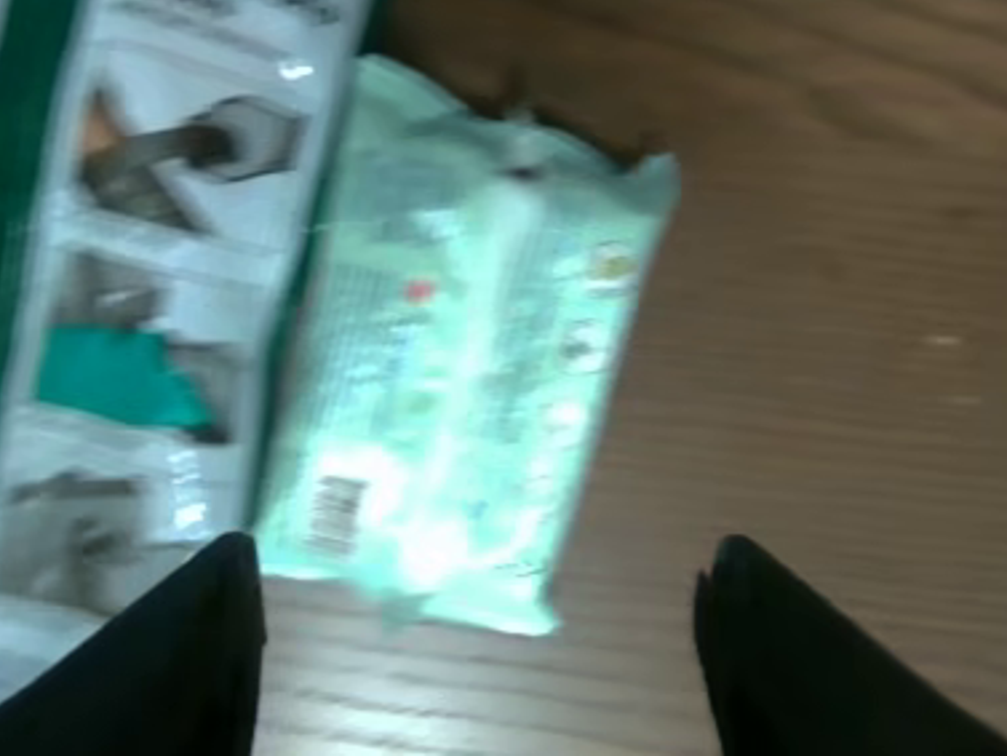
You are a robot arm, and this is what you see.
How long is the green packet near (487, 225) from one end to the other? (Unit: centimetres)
12.4 cm

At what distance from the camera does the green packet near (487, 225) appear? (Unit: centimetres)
20.2 cm

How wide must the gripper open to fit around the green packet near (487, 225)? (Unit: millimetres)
74 mm

